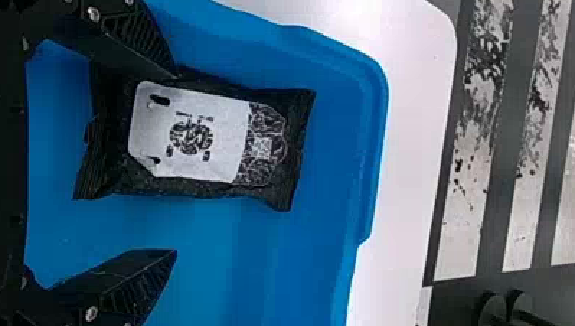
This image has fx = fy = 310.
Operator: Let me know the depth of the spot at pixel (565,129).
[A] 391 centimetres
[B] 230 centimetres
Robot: B
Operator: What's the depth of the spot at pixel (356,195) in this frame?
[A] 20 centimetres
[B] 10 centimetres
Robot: A
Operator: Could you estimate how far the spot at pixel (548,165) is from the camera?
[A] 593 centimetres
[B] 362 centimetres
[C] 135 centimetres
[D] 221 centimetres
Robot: D
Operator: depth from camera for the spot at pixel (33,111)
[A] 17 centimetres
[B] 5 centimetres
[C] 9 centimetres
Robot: A
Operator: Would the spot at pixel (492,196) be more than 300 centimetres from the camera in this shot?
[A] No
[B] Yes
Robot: A
